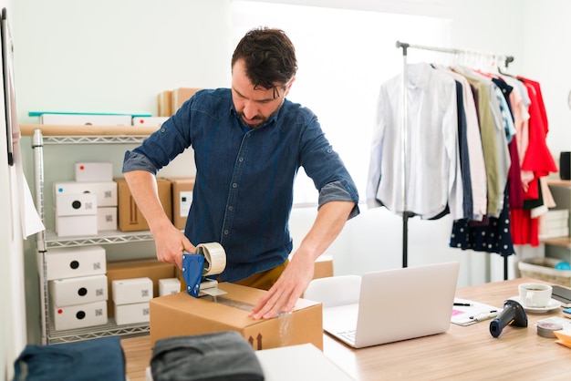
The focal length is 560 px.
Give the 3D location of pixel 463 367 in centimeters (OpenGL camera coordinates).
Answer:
(43, -43, -135)

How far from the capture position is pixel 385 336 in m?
1.51

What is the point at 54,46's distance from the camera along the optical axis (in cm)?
305

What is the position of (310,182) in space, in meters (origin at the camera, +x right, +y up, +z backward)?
(0.16, 0.05, -3.67)

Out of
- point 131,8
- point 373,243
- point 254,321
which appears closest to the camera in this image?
point 254,321

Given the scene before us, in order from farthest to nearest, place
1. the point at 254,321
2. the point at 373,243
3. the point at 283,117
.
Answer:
the point at 373,243
the point at 283,117
the point at 254,321

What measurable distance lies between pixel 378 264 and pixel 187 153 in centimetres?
161

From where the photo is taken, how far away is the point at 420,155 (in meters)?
3.27

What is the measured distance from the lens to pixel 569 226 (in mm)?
4109

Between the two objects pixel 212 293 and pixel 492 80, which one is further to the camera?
pixel 492 80

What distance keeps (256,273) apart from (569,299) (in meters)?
1.11

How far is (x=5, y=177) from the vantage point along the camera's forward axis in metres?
1.38

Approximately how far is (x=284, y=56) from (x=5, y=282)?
0.90 metres

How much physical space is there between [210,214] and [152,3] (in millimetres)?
1994

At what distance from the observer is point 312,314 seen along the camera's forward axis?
4.29 feet

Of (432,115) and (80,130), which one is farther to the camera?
(432,115)

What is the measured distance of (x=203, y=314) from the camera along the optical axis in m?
1.23

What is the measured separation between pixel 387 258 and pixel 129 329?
1.92 metres

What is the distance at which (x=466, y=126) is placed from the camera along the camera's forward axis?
3225 mm

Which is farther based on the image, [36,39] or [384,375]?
[36,39]

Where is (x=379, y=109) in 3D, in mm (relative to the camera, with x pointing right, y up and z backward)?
(580, 496, -3436)

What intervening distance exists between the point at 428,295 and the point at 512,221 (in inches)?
96.1

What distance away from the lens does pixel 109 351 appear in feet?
2.85
